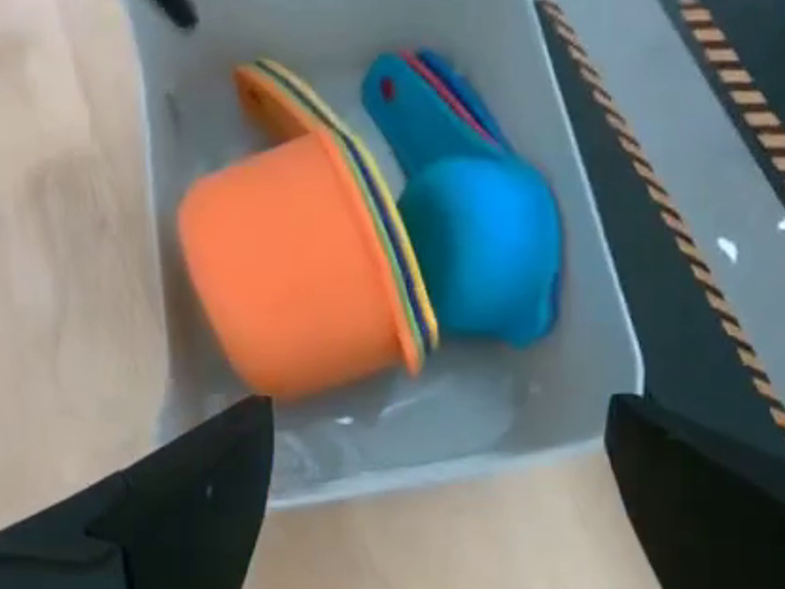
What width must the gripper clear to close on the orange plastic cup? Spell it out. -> six centimetres
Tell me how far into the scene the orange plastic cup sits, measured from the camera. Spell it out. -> eighteen centimetres
